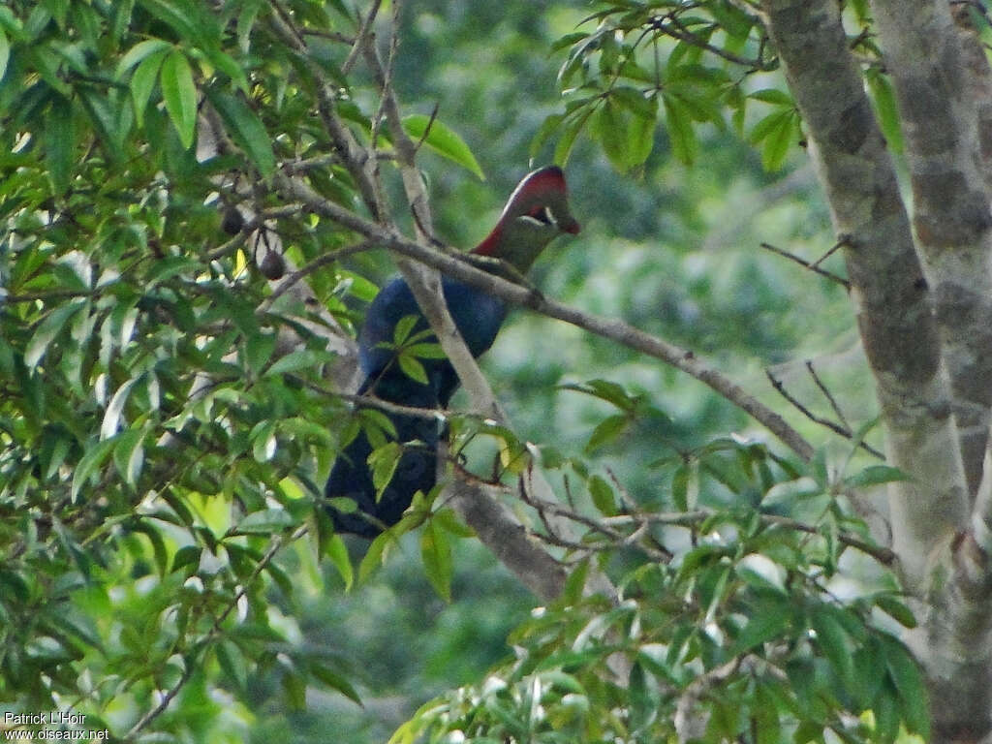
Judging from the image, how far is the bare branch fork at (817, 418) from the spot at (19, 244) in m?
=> 0.66 m
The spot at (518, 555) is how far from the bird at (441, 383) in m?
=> 0.52 m
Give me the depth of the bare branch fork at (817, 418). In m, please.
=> 1.80 m
